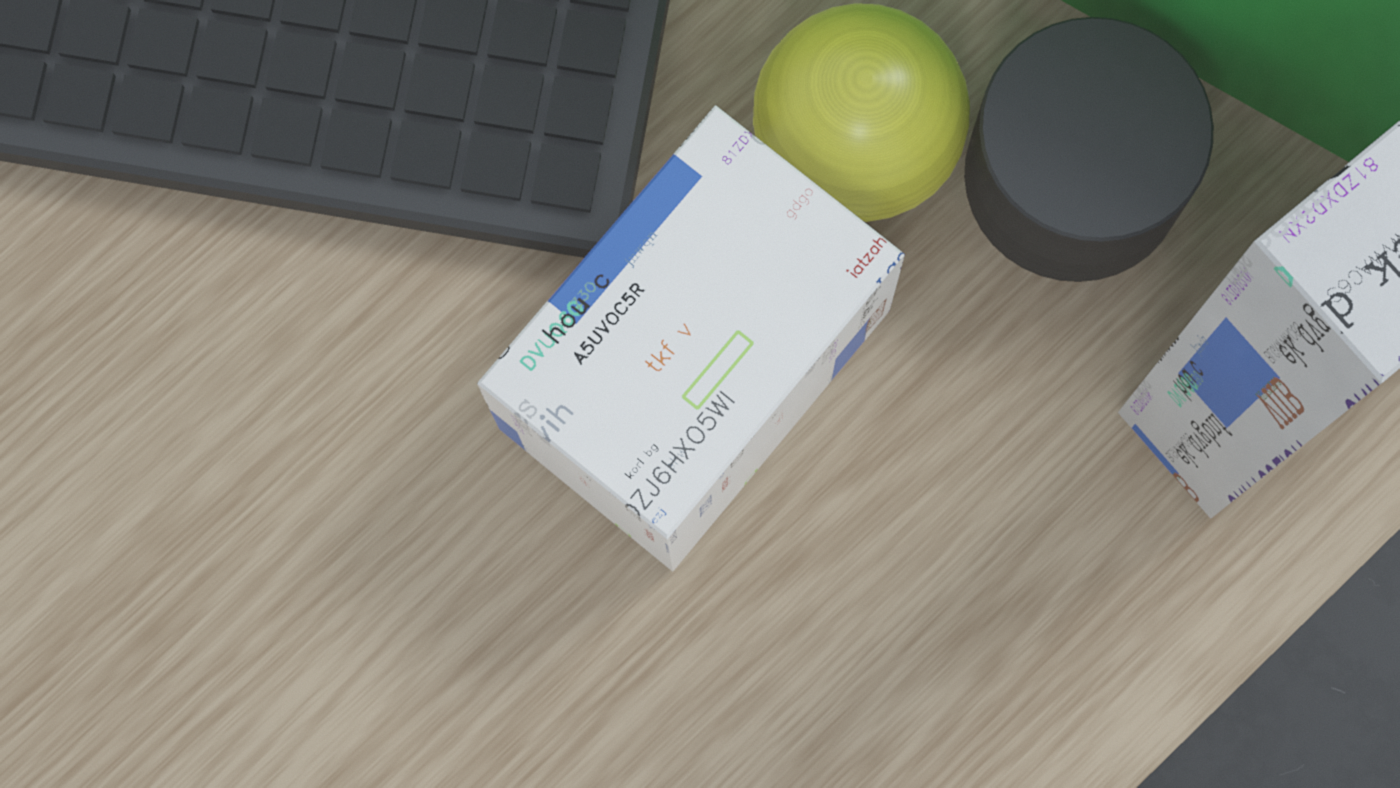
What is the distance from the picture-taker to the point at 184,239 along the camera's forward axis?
0.69m

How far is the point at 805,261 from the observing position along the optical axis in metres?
0.62

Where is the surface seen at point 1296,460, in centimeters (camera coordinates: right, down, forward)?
(15.8, 1.8, 67.1)

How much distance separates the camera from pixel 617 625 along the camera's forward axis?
665 mm

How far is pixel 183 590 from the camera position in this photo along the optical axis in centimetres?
66.8

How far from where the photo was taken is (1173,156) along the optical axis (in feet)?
2.11

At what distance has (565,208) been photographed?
2.205ft

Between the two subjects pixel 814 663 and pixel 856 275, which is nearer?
pixel 856 275

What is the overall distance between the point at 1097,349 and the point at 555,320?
0.15 m

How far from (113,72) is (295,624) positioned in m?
0.16

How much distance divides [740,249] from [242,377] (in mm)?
149

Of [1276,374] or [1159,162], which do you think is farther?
[1159,162]

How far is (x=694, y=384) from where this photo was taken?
2.012 ft

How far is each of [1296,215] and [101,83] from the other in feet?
1.10

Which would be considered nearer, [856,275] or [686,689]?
[856,275]

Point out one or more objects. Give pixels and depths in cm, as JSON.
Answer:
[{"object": "ball", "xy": [865, 107], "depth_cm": 63.3}, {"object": "cylinder", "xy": [1087, 148], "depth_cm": 64.3}]

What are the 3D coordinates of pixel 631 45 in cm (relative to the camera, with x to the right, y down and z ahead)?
(-1.8, -9.4, 68.1)

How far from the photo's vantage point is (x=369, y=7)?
26.81 inches
